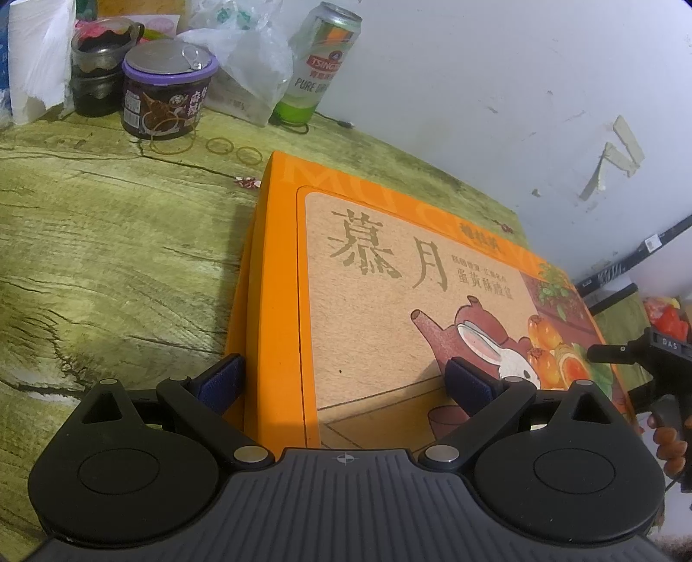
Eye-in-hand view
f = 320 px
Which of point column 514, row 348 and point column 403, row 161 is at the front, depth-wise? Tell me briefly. Point column 514, row 348 is closer.
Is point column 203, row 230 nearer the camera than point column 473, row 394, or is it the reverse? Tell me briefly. Looks like point column 473, row 394.
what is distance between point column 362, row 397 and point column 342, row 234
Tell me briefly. Just about 0.089 metres.
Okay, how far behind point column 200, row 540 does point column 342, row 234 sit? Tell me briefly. Depth difference is 0.141 metres.
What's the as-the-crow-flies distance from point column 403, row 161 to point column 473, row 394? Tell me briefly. About 0.419 metres apart.
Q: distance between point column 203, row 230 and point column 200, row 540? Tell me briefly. 0.246 metres or so.
